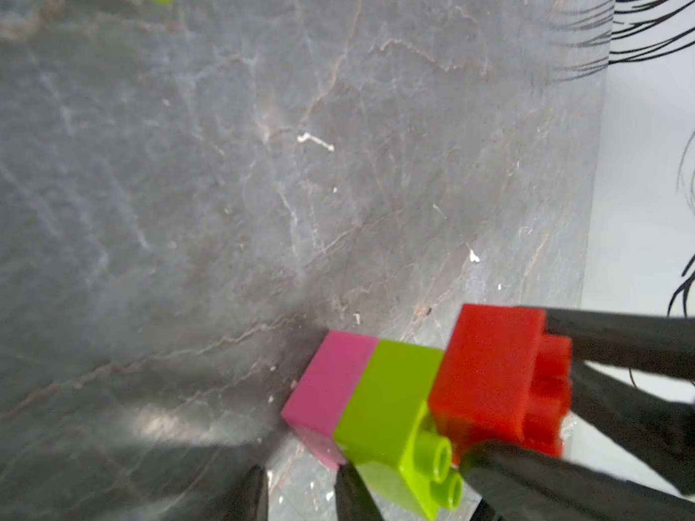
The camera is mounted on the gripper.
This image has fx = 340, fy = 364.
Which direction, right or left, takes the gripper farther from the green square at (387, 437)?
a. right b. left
b. left
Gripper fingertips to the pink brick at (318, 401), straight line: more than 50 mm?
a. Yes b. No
b. No
